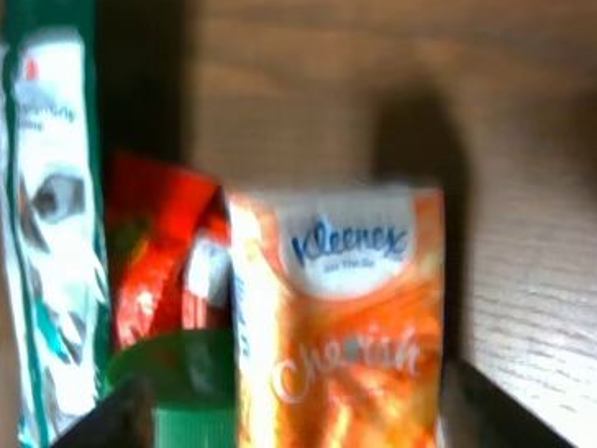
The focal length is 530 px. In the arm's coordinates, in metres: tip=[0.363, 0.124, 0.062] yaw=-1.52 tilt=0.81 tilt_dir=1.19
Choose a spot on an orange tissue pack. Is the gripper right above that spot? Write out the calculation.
Orange tissue pack: pixel (335, 248)
Spot straight below the gripper: (443, 332)
Offset right in the picture: about -0.015 m
Offset up in the picture: about 0.023 m
Picture right, in the arm's axes = (cos(yaw), sin(yaw)) = (cos(-1.52), sin(-1.52)) = (0.051, -0.999)
Picture up, in the arm's axes = (-sin(yaw), cos(yaw)) = (0.999, 0.051)
Move = offset right * picture right + offset up * picture up = -0.015 * (0.051, -0.999) + 0.023 * (0.999, 0.051) = (0.022, 0.016) m
Target = tip + move = (0.363, 0.124) + (0.022, 0.016) = (0.385, 0.140) m
Length of the move = sqrt(0.022^2 + 0.016^2) = 0.027 m
Lined up (within 0.02 m)? 0.027 >= 0.02, so no
